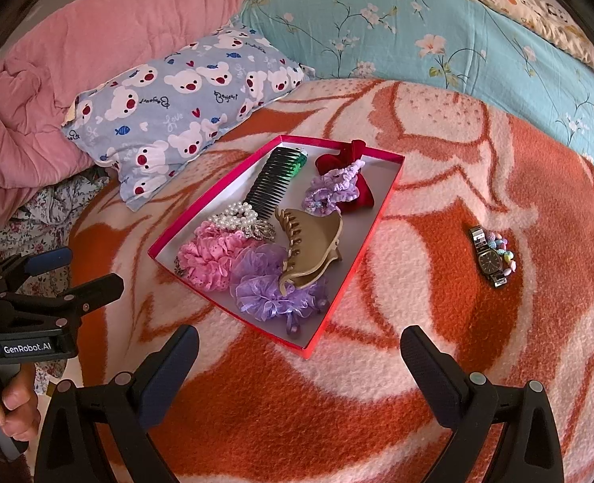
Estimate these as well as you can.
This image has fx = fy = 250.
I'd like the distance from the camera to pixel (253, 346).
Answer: Around 19.3cm.
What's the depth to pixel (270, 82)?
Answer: Around 50.3cm.
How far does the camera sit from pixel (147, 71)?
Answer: 32.9cm from the camera.
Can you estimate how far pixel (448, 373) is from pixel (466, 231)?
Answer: approx 24.9cm
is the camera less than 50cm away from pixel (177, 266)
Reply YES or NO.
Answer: YES
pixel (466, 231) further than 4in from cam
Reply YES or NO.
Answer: YES
